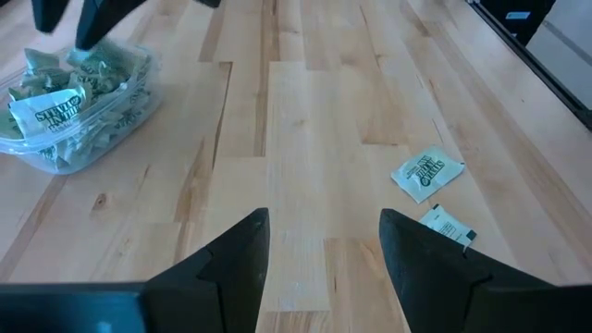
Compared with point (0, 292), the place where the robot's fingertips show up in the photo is higher.
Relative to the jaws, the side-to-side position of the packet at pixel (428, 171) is 100 mm right.
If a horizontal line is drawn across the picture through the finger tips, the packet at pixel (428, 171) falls above it.
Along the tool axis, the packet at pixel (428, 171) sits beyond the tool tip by 142 mm.
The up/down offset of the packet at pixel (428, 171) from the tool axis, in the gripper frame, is 33 mm down.
